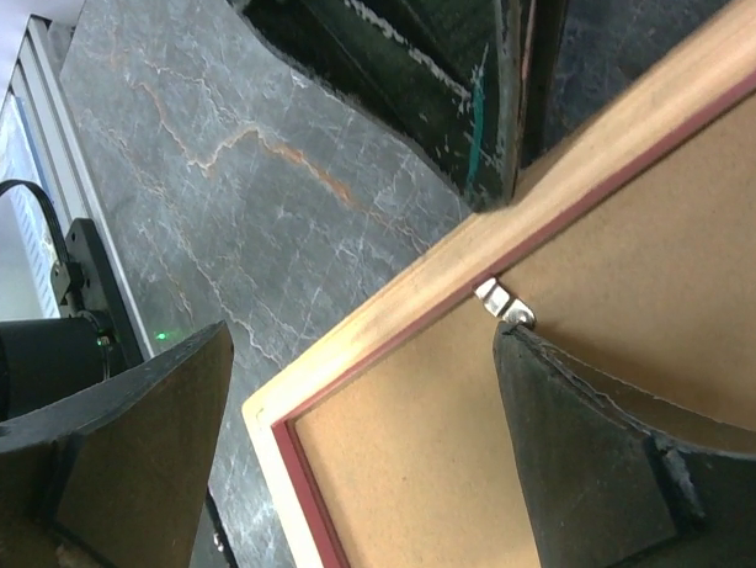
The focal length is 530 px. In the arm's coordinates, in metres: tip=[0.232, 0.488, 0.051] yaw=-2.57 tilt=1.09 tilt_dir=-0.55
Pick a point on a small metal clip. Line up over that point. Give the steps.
Small metal clip: pixel (506, 308)
Where the gripper would land: (407, 330)
Offset right in the image ≈ 0.030 m
Offset up in the image ≈ 0.007 m
Image right, in the arm's axes = (cos(yaw), sin(yaw)) = (cos(-2.57), sin(-2.57)) = (-0.841, -0.541)
Image up, in the arm's axes = (-sin(yaw), cos(yaw)) = (0.541, -0.841)
Move = offset right × image right + offset up × image up = 0.030 × (-0.841, -0.541) + 0.007 × (0.541, -0.841) = (-0.021, -0.022) m
Target = tip + move = (0.232, 0.488) + (-0.021, -0.022) = (0.211, 0.466) m
Distance to move = √((-0.021)² + (-0.022)²) = 0.030 m
Lined up to begin with (within 0.02 m)? 0.030 ≥ 0.02, so no
